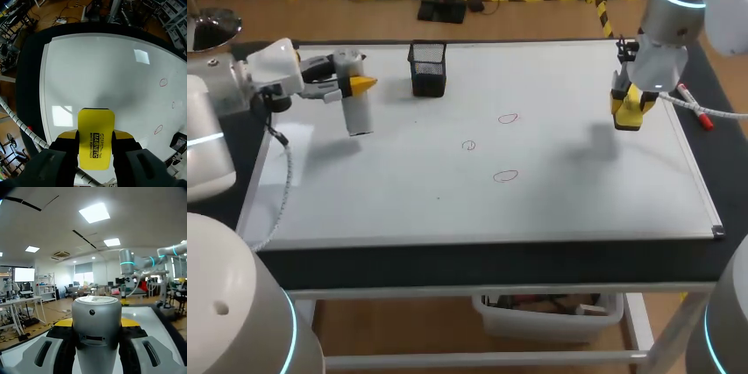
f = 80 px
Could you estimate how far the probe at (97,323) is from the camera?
0.07 metres

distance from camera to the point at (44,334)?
0.30 metres

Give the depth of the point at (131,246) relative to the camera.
3.48 metres

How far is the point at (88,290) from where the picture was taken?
2.38 metres

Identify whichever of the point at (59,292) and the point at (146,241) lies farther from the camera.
the point at (59,292)

